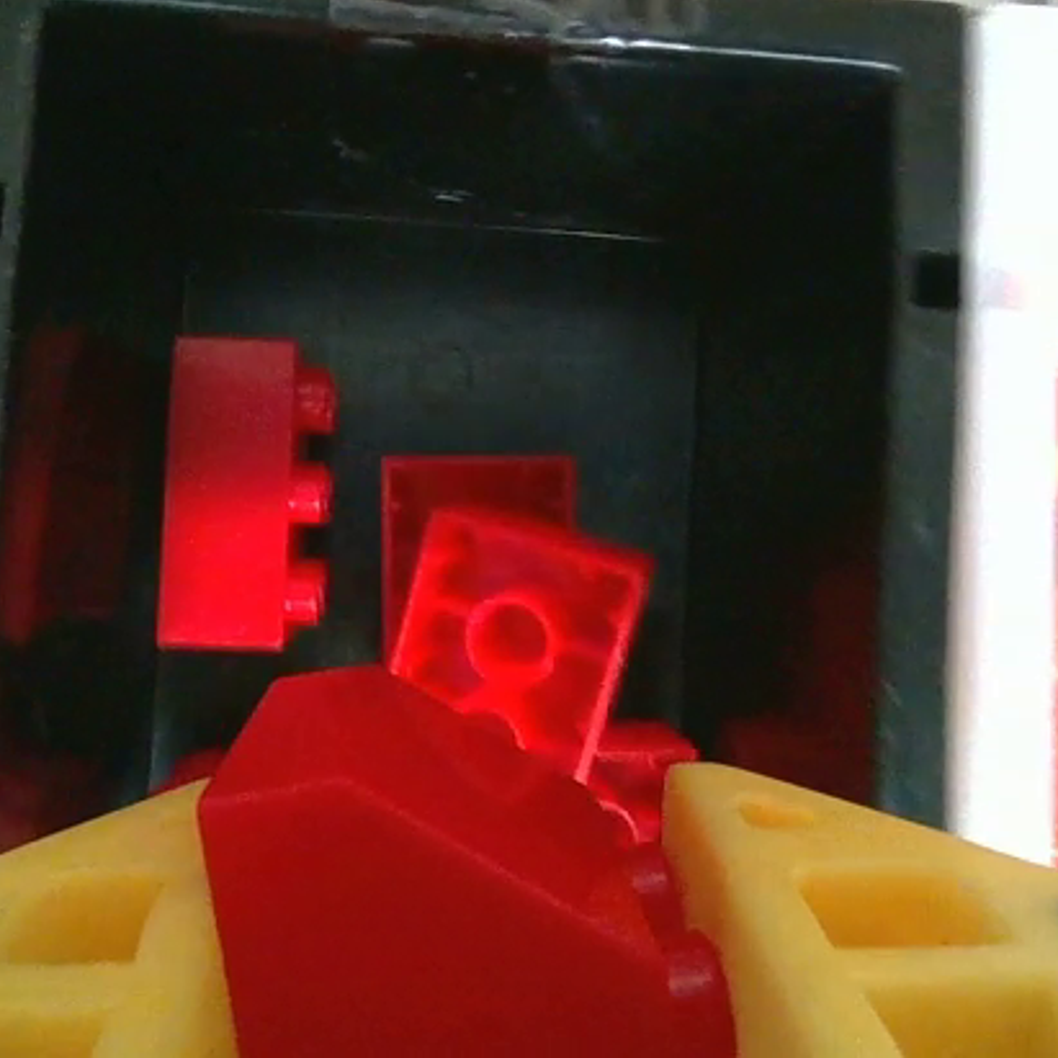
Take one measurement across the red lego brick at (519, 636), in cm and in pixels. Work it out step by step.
Actual span ≈ 3.2 cm
Edge pixels: (409, 601), (622, 670)
Span in the image = √((622 - 409)² + (670 - 601)²) = 224 px
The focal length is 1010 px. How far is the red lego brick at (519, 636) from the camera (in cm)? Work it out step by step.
Distance from the camera = focal length × actual span / span in the image = 1010 × 3.2 / 224 = 14.4 cm
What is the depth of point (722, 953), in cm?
6.9
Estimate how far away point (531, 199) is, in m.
0.174
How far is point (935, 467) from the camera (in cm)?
11.7
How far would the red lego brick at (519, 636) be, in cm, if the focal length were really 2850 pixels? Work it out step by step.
Distance from the camera = focal length × actual span / span in the image = 2850 × 3.2 / 224 = 40.7 cm
